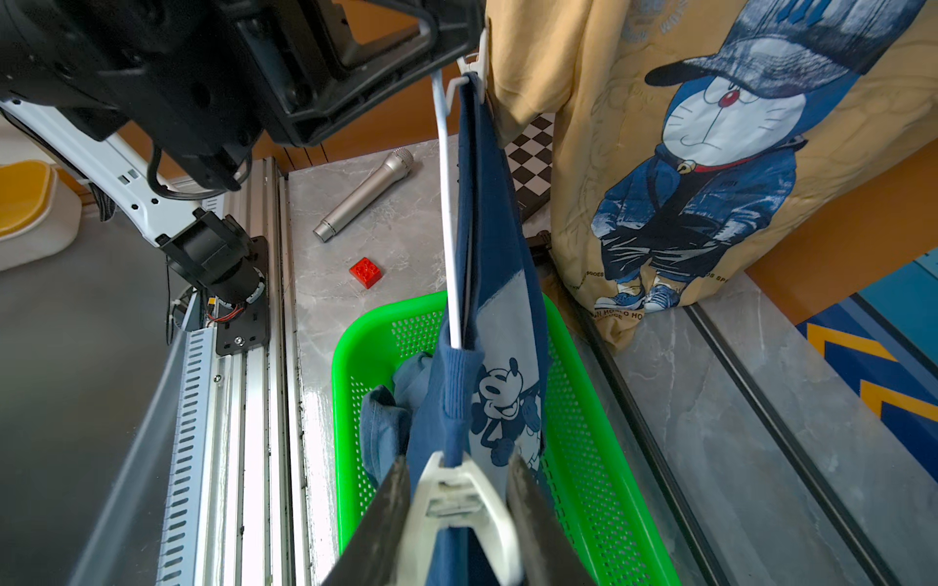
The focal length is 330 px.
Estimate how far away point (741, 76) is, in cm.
24.8
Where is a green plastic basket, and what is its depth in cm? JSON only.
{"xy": [604, 515], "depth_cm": 32.5}
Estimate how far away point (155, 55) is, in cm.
8.7
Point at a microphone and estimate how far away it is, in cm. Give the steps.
Location: (392, 172)
Edge pixels: (321, 239), (410, 152)
Apparent size = sqrt((410 - 321)**2 + (239 - 152)**2) = 124 px
Real size ~ 22.7 cm
Distance from the camera = focal length * real size / apparent size = 330 * 22.7 / 124 = 60.4 cm
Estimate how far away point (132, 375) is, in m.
0.463
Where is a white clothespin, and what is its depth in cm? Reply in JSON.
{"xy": [457, 499], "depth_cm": 8.7}
